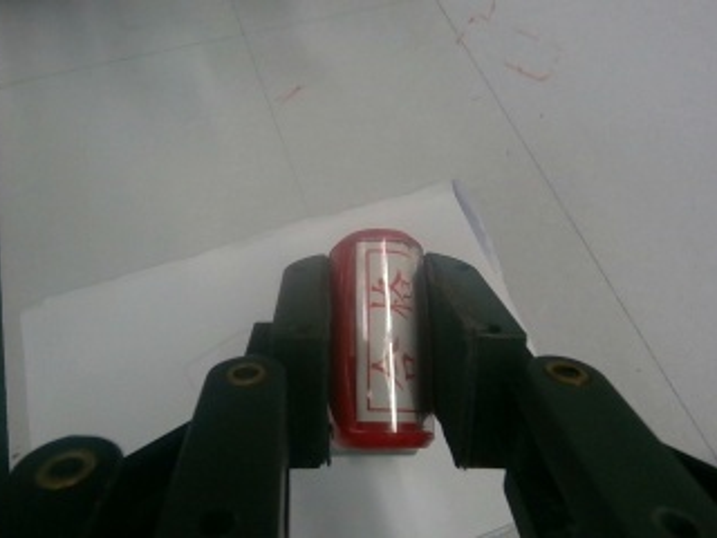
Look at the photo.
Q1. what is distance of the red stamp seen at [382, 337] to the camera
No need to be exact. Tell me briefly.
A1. About 9 centimetres.

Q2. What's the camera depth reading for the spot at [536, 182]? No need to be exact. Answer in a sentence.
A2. That's 19 centimetres.

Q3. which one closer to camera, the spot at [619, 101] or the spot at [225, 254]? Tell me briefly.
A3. Going with the spot at [225, 254].

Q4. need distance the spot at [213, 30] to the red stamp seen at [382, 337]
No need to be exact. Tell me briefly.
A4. approx 18 centimetres

